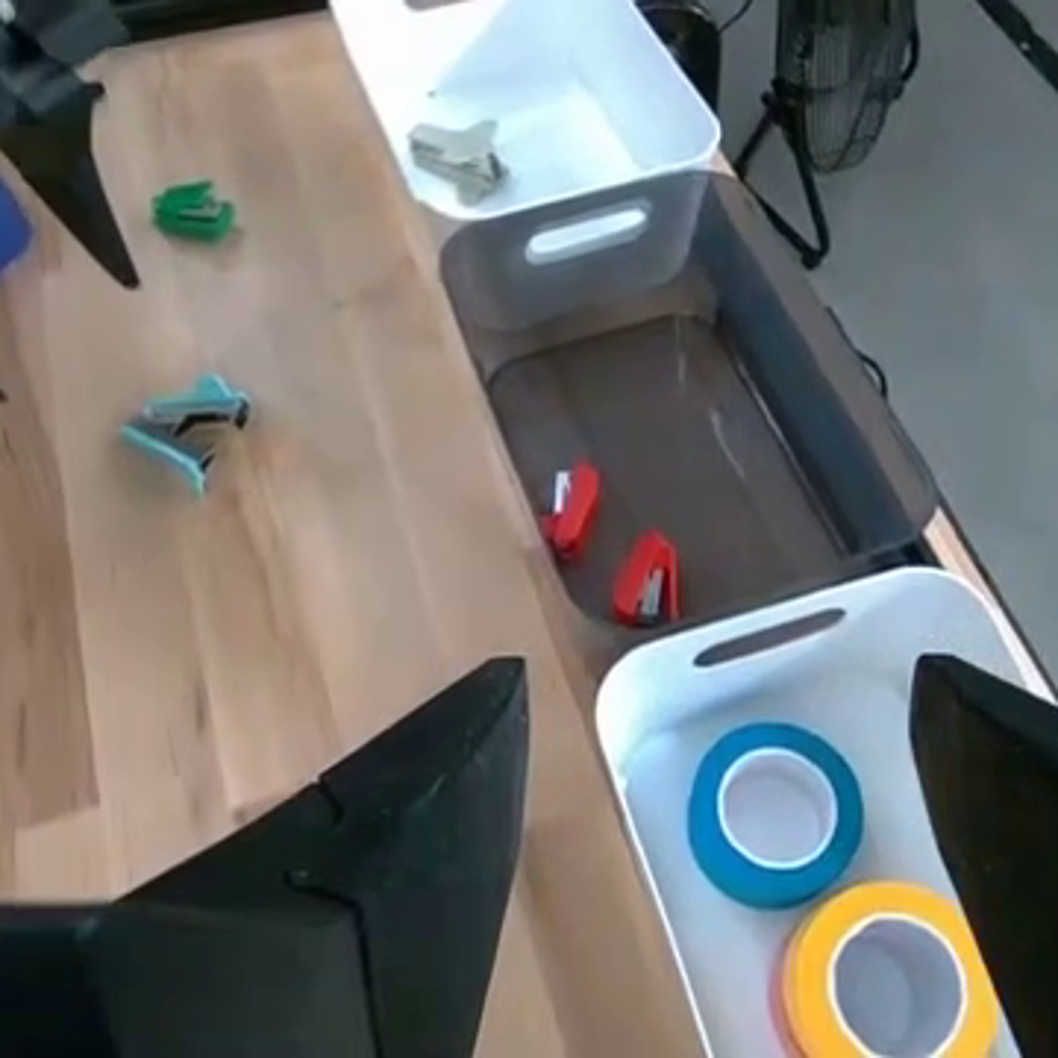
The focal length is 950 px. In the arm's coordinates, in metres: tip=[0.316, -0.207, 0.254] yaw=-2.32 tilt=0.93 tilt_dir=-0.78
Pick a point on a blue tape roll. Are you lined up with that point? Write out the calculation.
Blue tape roll: pixel (774, 818)
Going straight down, the gripper lands at: (639, 984)
Gap right in the picture ≈ 0.048 m
Gap up in the picture ≈ 0.053 m
Picture right, in the arm's axes = (cos(yaw), sin(yaw)) = (cos(-2.32), sin(-2.32)) = (-0.681, -0.732)
Picture up, in the arm's axes = (-sin(yaw), cos(yaw)) = (0.732, -0.681)
Move = gap right · picture right + gap up · picture up = 0.048 · (-0.681, -0.732) + 0.053 · (0.732, -0.681) = (0.006, -0.071) m
Target = tip + move = (0.316, -0.207) + (0.006, -0.071) = (0.322, -0.278) m
Distance to move = √(0.006² + (-0.071)²) = 0.071 m
Lined up (within 0.02 m)? 0.071 ≥ 0.02, so no
